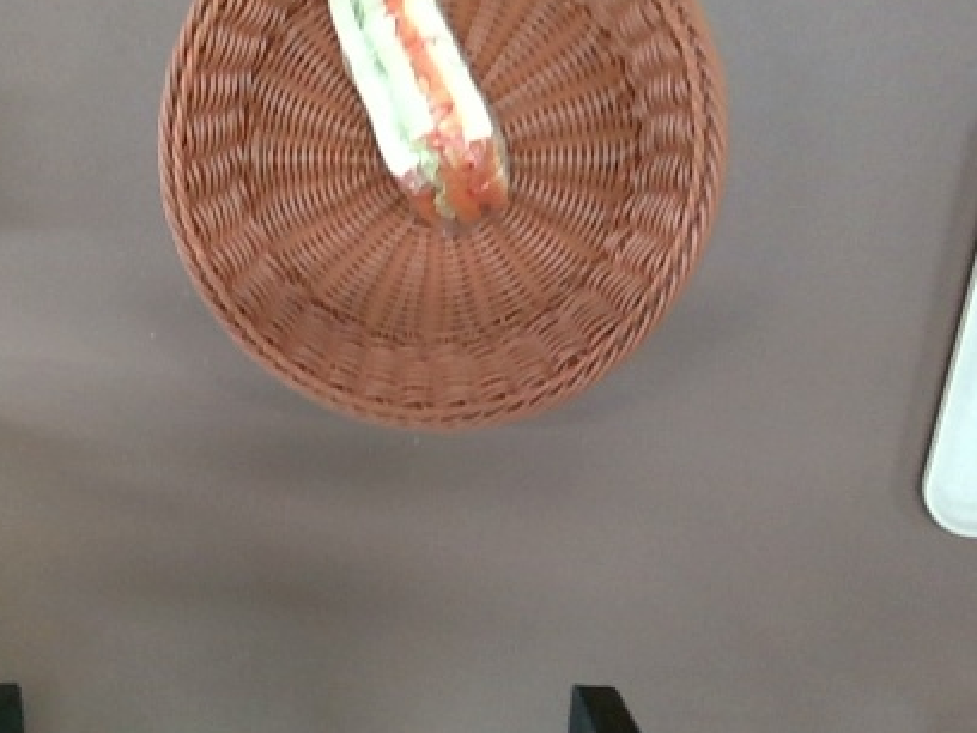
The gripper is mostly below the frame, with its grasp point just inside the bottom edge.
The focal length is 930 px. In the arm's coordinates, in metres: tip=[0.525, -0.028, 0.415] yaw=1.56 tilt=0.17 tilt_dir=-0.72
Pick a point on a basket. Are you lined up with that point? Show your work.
Basket: at (319, 247)
Where the gripper would land: (424, 291)
Error right in the picture ≈ -0.061 m
Error up in the picture ≈ 0.025 m
Picture right, in the arm's axes = (cos(yaw), sin(yaw)) = (cos(1.56), sin(1.56)) = (0.011, 1.000)
Picture up, in the arm's axes = (-sin(yaw), cos(yaw)) = (-1.000, 0.011)
Move = error right · picture right + error up · picture up = -0.061 · (0.011, 1.000) + 0.025 · (-1.000, 0.011) = (-0.026, -0.061) m
New position = tip + move = (0.525, -0.028) + (-0.026, -0.061) = (0.499, -0.089) m
Length of the move = √((-0.026)² + (-0.061)²) = 0.066 m
Lined up (within 0.02 m)? 0.066 ≥ 0.02, so no
